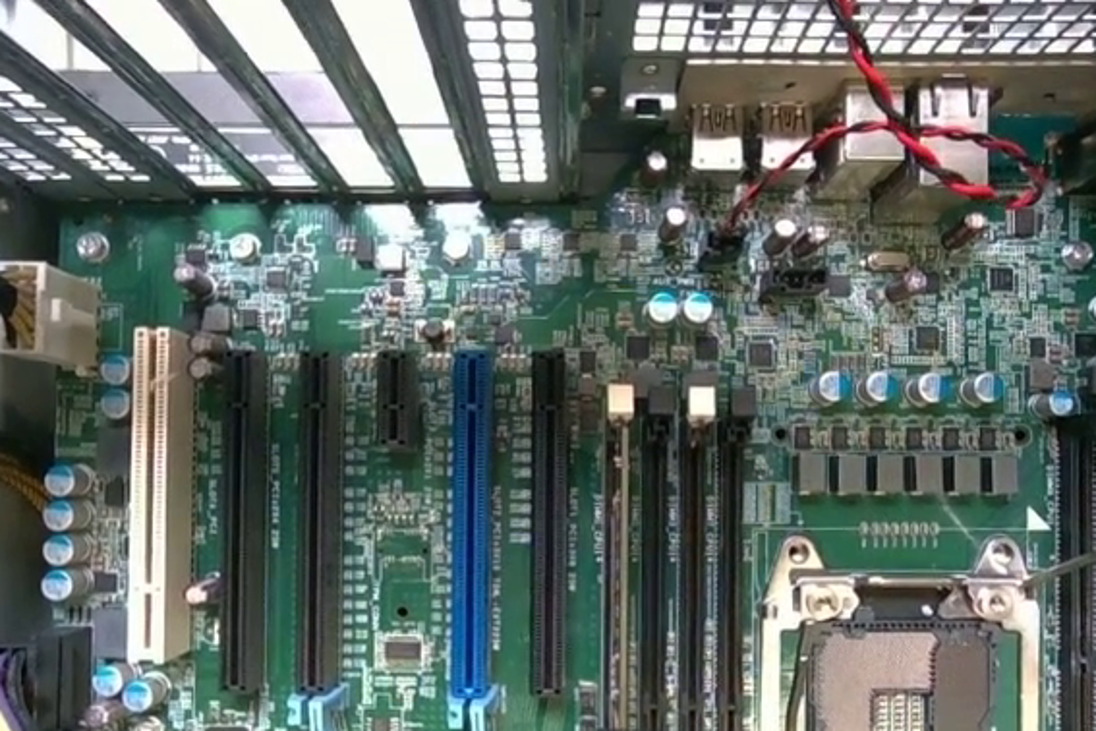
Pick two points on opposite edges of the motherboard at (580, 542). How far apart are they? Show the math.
Real size: about 27.4 cm
Opposite edges: (50, 558), (1082, 527)
Size in the image = sqrt((1082 - 50)^2 + (558 - 527)^2) = 1032 px
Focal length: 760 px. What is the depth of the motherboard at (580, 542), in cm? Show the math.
Distance = focal length * real size / size in the image = 760 * 27.4 / 1032 = 20.2 cm
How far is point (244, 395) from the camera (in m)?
0.20
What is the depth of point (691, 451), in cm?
20.6
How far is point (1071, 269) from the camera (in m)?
0.21
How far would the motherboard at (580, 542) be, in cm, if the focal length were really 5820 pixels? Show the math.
Distance = focal length * real size / size in the image = 5820 * 27.4 / 1032 = 154.5 cm
